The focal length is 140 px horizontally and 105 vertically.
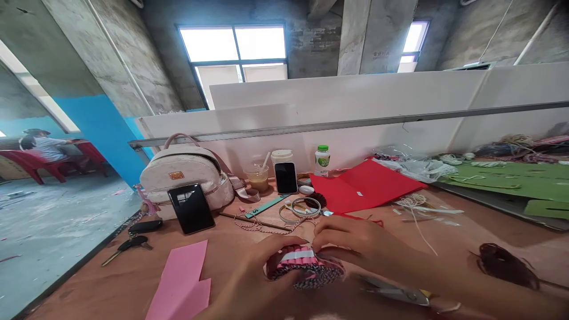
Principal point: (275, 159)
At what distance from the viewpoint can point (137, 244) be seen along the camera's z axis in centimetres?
35.5

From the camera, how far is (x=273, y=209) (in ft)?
1.456

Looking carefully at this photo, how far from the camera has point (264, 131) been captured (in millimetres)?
529

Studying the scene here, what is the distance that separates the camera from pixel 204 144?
0.589 meters

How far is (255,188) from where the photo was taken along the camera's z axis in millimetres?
532

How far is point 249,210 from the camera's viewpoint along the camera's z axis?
44.8 cm

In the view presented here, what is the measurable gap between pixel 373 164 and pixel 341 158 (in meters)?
0.142

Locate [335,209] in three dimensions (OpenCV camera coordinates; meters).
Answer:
(0.181, 0.199, 0.421)

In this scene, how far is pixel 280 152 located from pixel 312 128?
0.173 metres

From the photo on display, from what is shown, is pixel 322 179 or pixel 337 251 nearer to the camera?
pixel 337 251

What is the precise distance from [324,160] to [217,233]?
0.473 m

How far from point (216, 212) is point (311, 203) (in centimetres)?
30.2

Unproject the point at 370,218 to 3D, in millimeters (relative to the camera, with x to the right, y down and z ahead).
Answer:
(258, 214, 380)

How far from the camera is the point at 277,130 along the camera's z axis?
0.537 metres

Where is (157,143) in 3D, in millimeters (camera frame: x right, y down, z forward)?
(-433, -76, 514)

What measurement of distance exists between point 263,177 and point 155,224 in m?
0.372

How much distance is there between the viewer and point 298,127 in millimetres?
536

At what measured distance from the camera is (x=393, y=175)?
521 millimetres

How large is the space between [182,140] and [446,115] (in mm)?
1089
